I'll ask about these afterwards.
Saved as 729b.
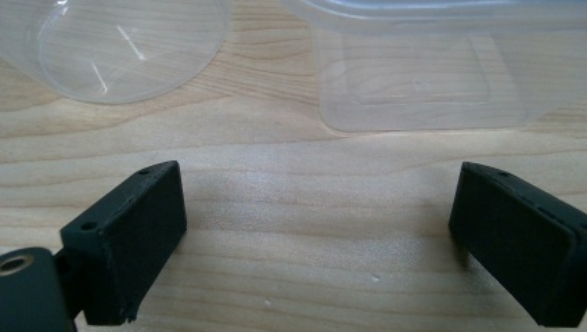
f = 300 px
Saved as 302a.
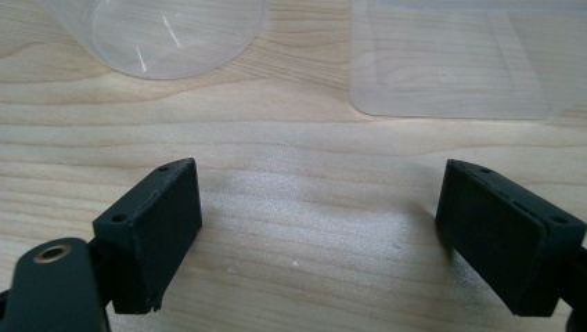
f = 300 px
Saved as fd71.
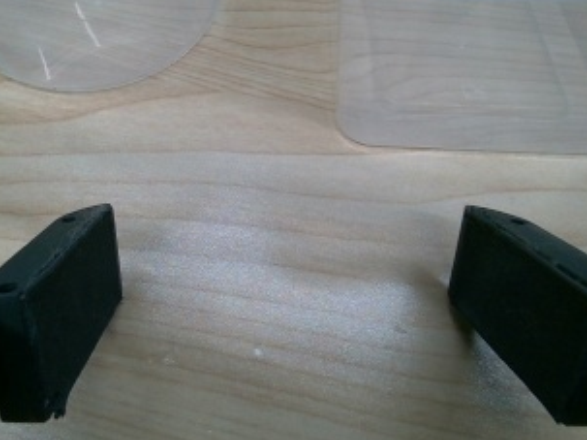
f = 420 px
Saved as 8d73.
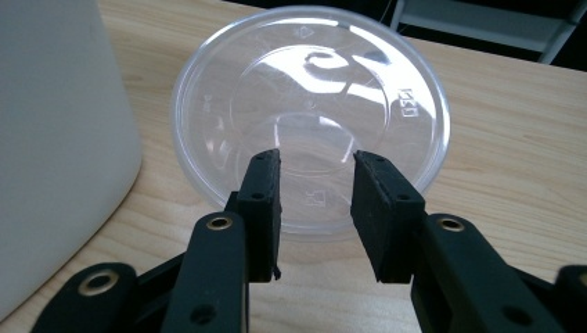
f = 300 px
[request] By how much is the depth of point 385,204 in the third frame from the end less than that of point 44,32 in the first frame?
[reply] 3.2 centimetres
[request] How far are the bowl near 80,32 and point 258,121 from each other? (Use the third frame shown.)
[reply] approx. 7.1 centimetres
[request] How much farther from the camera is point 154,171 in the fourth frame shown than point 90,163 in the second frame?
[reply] 8.6 centimetres
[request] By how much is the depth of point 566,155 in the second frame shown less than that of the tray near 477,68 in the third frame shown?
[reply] 2.8 centimetres
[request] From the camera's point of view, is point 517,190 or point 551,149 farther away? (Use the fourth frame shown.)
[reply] point 551,149
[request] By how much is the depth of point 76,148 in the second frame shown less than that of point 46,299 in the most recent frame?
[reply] 2.4 centimetres
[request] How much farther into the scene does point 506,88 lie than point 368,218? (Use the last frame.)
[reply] approx. 22.2 centimetres
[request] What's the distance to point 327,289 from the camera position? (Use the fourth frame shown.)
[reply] approx. 15.0 centimetres
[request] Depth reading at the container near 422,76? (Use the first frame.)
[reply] approx. 12.8 centimetres
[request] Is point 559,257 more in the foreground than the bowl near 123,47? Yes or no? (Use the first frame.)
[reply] yes
